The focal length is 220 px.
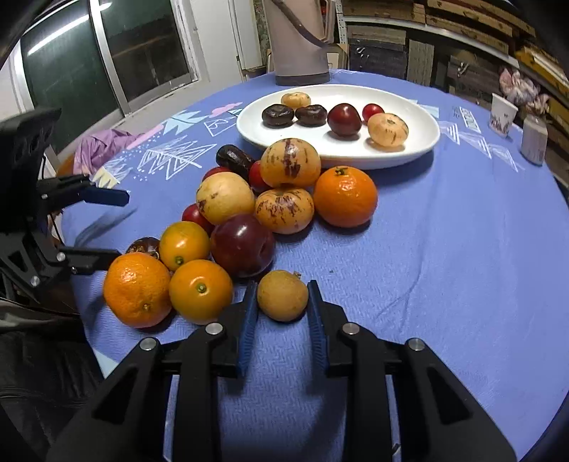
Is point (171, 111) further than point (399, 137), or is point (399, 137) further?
point (171, 111)

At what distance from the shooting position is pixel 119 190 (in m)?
0.183

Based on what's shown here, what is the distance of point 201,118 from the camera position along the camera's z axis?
1.292 ft

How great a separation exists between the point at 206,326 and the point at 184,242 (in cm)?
6.6

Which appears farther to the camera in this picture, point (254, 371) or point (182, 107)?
point (182, 107)

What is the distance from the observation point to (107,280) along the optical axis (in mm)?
95

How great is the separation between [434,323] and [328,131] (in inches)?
9.30

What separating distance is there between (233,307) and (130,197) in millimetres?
239

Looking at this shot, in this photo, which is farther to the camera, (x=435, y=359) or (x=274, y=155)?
(x=274, y=155)

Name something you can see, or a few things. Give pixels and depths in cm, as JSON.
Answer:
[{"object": "dark red plum", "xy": [243, 244], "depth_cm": 11.7}, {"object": "small orange citrus", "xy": [200, 290], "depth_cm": 9.9}, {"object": "round desk", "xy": [445, 249], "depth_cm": 12.9}, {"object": "small round tan-brown fruit", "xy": [283, 299], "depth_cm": 10.5}]

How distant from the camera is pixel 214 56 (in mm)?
1079

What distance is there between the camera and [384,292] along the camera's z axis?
119mm

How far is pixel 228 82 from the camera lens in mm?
1283

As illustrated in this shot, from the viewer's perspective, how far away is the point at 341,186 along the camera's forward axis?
5.27 inches

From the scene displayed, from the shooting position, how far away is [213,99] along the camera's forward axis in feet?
1.560

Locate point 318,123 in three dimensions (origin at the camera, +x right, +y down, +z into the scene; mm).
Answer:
(49, -144, 257)

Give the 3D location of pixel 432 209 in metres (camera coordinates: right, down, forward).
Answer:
(0.130, -0.021, 0.155)

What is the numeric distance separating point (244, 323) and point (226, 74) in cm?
168.9
